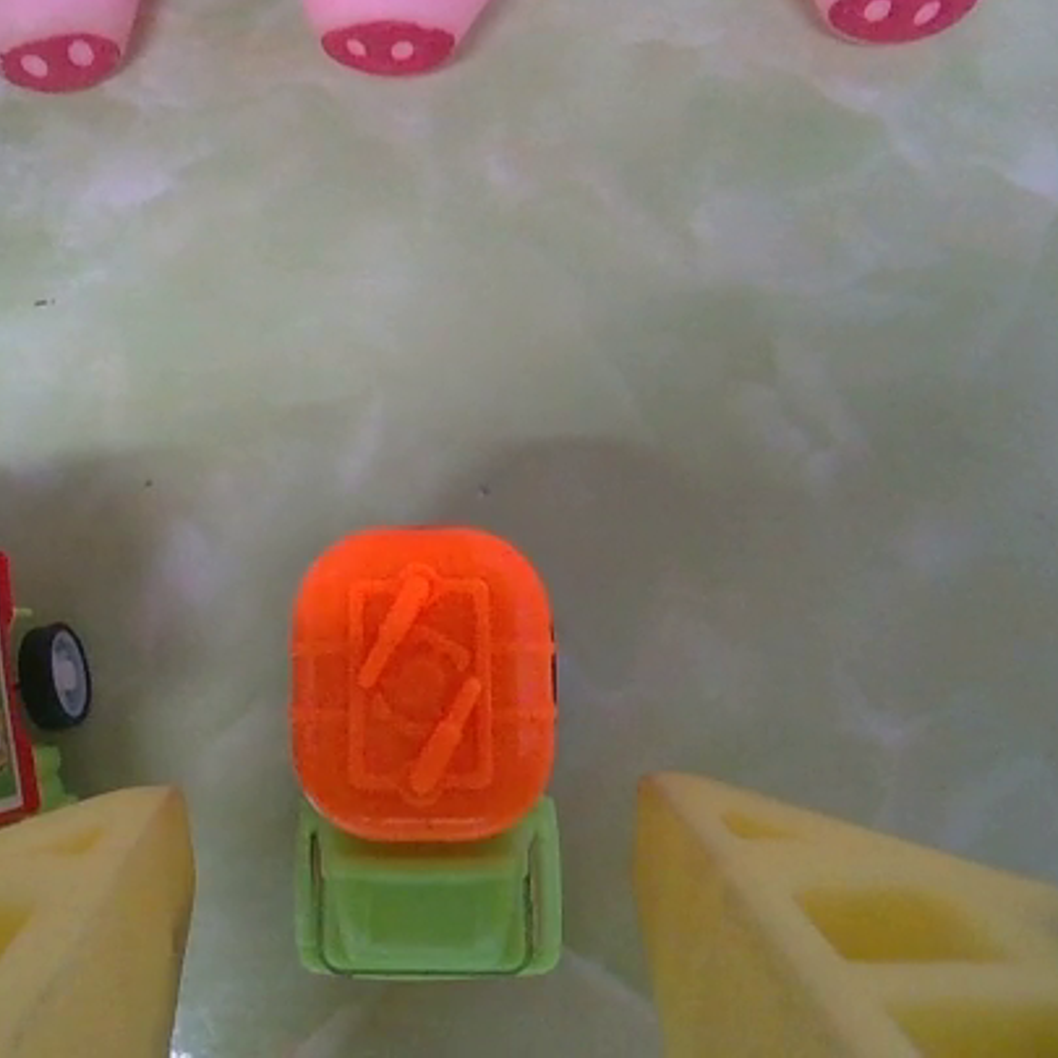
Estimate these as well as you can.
Would the orange-topped toy at (424, 625) go between two walls 4 centimetres apart? Write 1 for yes and 0 for no.
=> 1
how long is the orange-topped toy at (424, 625)
Use a full sentence.
=> The object referred to as the orange-topped toy at (424, 625) is roughly 4.2 centimetres long.
Camera-to-orange-topped toy at (424, 625) range? Use a full sentence.
=> The orange-topped toy at (424, 625) has a depth from the camera of 9.3 centimetres.
